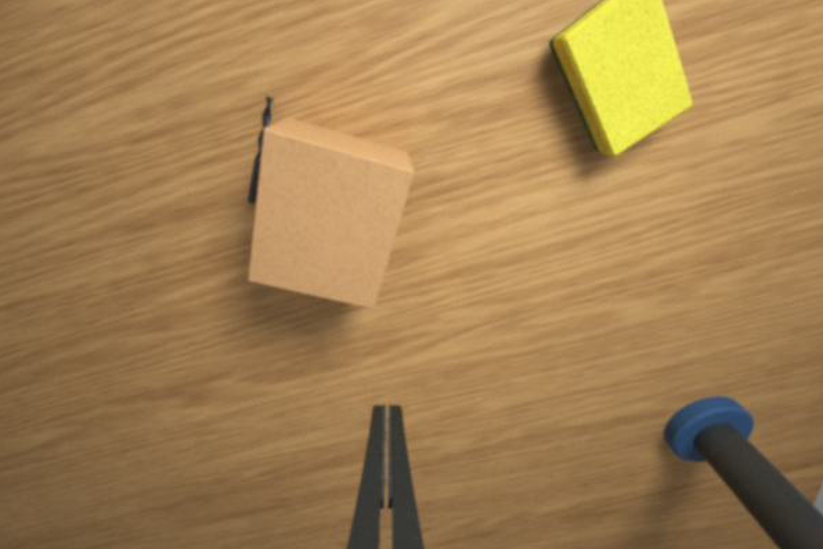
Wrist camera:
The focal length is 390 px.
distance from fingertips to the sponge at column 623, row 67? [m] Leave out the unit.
0.276
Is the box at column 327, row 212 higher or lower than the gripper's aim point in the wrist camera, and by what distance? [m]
up 0.037
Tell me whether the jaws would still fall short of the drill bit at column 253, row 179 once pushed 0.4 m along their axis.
No
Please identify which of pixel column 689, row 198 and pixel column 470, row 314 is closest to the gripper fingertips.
pixel column 470, row 314
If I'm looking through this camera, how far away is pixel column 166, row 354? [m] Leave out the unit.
0.398
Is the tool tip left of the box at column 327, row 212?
No
